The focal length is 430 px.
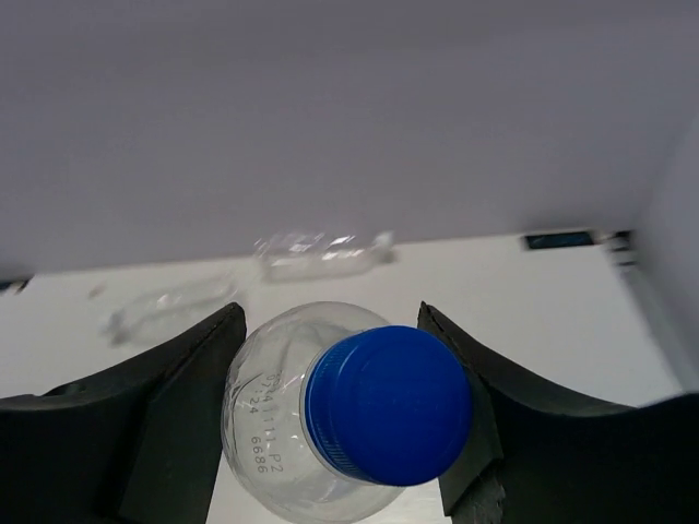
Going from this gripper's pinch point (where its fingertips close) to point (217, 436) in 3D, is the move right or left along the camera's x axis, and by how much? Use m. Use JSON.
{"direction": "left", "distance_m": 0.030}

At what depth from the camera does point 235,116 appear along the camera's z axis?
538 mm

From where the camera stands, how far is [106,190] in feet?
2.085

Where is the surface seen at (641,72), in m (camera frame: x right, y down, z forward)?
(0.332, -0.223, 0.482)

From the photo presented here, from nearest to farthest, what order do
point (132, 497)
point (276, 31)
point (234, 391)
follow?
point (132, 497) → point (234, 391) → point (276, 31)

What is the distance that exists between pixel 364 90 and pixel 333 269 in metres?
0.278

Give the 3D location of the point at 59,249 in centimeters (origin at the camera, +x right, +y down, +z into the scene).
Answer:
(-50.6, -3.3, 73.8)

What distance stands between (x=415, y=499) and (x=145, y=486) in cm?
44.1

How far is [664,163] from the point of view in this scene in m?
0.569

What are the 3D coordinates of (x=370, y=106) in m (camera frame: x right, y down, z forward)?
(0.026, -0.199, 0.524)

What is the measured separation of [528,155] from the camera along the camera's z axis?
570 mm

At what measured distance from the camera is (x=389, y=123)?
0.541 metres

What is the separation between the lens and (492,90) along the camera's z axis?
503 mm

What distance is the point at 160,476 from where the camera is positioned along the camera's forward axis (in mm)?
83

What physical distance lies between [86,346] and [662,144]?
869 millimetres

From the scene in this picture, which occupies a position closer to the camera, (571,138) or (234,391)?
(234,391)

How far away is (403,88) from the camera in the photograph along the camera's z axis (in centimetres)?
50.6

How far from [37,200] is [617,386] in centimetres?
85.1

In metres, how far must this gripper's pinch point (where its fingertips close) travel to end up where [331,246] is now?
0.540

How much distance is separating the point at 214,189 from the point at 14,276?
481 millimetres

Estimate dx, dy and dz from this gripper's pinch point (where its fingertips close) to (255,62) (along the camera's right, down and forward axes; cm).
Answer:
(-10.2, -25.2, 33.8)

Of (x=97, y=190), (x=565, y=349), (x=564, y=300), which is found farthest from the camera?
(x=97, y=190)

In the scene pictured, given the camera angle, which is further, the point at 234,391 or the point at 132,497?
the point at 234,391

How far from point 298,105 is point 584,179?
0.406 meters

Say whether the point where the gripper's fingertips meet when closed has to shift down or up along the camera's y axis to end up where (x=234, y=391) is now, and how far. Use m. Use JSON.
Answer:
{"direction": "down", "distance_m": 0.017}

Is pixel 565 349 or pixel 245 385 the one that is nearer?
pixel 245 385

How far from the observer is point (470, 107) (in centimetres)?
52.0
